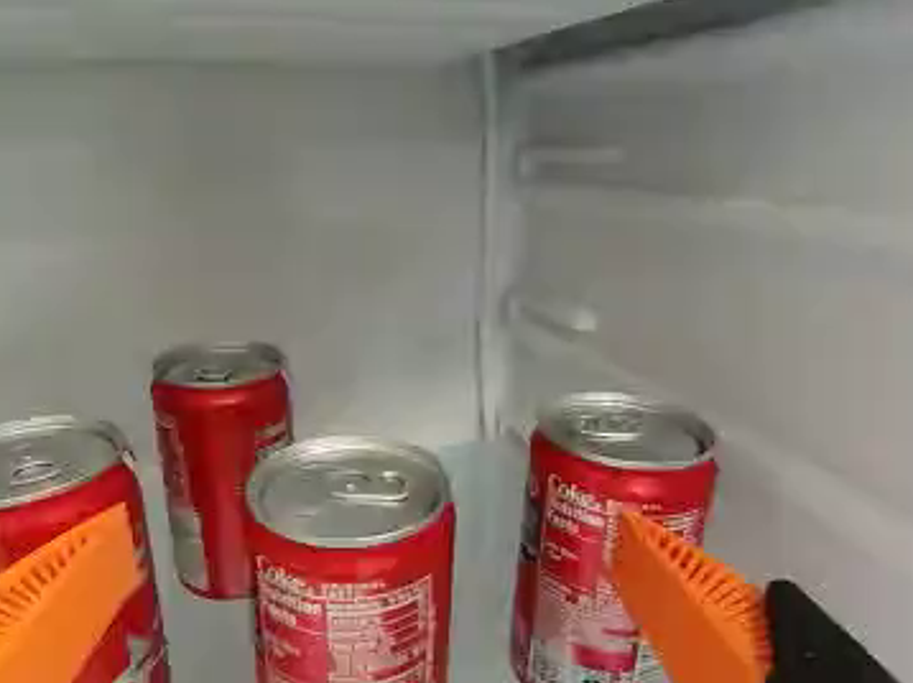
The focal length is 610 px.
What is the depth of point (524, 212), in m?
0.36
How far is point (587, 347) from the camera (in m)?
0.32
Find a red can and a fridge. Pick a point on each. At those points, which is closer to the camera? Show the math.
Red can: pixel (348, 510), depth ~ 15.1 cm
Fridge: pixel (723, 80), depth ~ 22.5 cm
Depths: 15.1 < 22.5
Answer: red can
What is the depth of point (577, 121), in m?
0.31
